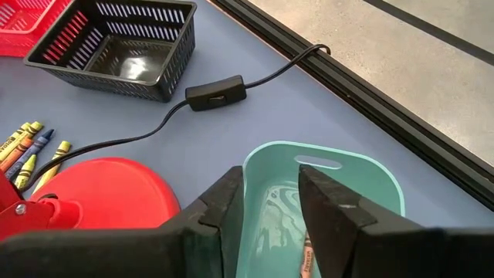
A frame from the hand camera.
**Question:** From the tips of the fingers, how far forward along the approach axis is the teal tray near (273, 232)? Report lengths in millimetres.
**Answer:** roughly 71 millimetres

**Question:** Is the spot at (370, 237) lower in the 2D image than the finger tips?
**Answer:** yes

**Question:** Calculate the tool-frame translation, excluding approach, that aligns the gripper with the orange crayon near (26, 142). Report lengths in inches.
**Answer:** 9.8 inches left; 1.6 inches down

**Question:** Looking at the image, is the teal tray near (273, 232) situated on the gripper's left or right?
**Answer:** right

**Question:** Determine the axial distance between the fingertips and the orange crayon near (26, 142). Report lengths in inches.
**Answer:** roughly 6.0 inches

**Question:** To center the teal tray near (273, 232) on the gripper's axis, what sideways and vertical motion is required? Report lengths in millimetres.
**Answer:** 10 millimetres right; 88 millimetres down

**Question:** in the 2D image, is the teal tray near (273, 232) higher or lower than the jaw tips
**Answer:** lower

